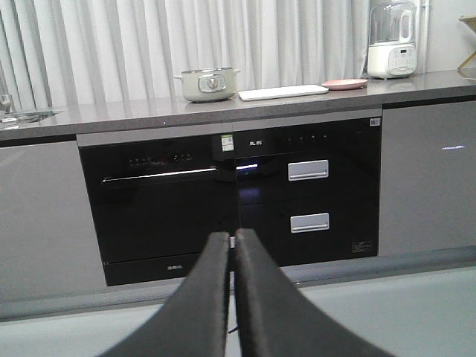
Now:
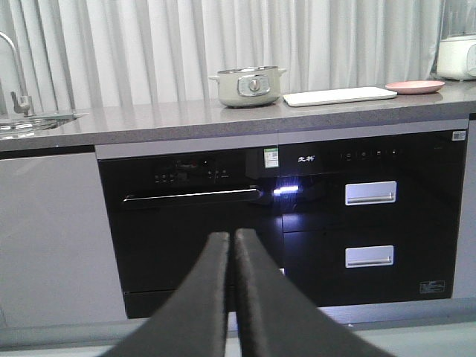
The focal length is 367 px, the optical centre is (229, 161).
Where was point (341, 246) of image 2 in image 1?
[286, 215]
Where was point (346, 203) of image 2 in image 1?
[289, 179]
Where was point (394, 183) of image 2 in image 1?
[326, 161]
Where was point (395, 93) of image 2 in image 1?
[327, 89]
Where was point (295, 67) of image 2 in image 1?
[249, 67]
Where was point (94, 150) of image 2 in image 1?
[75, 139]
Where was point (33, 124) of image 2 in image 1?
[17, 118]
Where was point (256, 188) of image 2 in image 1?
[215, 168]
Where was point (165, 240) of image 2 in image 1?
[139, 215]
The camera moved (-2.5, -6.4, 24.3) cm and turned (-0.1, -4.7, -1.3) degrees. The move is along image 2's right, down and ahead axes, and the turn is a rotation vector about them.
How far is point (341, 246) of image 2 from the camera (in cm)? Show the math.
Match in image 1: (286, 215)
Lens distortion: small
Without the rotation = (286, 215) rotated by (0.1, 4.7, 1.3) degrees = (316, 217)
Disparity in y = 217 − 246 = -29 px
Pixels from centre = 217 − 161 = 56 px
Depth = (focal length × move down − pixels from centre × move ahead) / disparity = (367 × (-6.4) − 56 × 24.3) / (-29) = (-2348.8 − 1360.8) / (-29) = -3709.6 / (-29) = 127.9 cm
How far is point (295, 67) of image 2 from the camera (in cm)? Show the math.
Match in image 1: (249, 67)
Lens distortion: small
Without the rotation = (249, 67) rotated by (0.1, 4.7, 1.3) degrees = (282, 66)
Disparity in x = 282 − 295 = -13 px
Pixels from centre = 282 − 229 = 53 px
Depth = (focal length × move right − pixels from centre × move ahead) / disparity = (367 × (-2.5) − 53 × 24.3) / (-13) = (-917.5 − 1287.9) / (-13) = -2205.4 / (-13) = 169.6 cm
